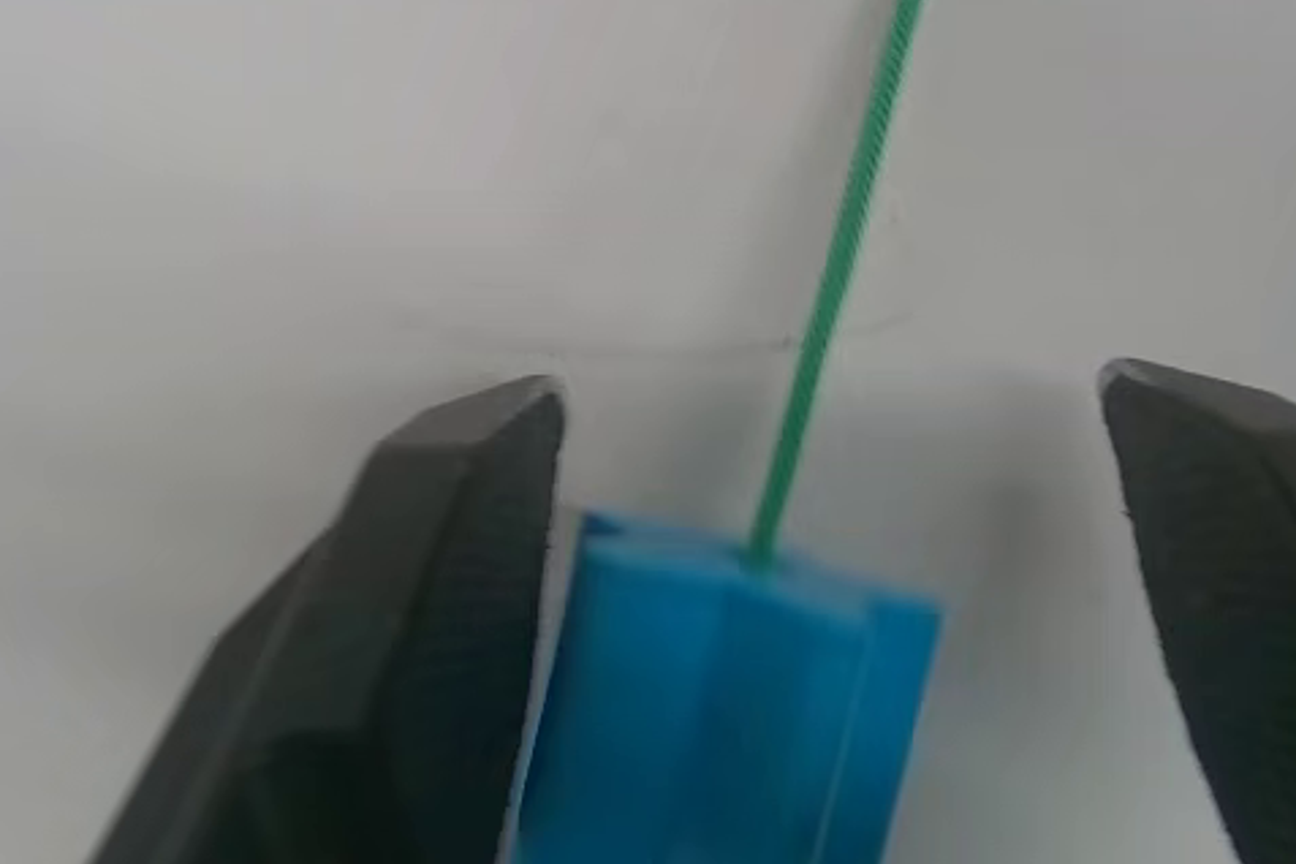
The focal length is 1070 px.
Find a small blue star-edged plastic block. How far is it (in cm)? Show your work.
Position in the image: (713, 786)
Endpoints: (542, 718), (896, 802)
Apparent span = √((896 - 542)² + (802 - 718)²) = 364 px
Real span ≈ 2.9 cm
Distance from the camera = focal length · real span / apparent span = 1070 · 2.9 / 364 = 8.5 cm
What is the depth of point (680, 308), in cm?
10.7
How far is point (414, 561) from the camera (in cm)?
6.4
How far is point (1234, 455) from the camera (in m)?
0.075
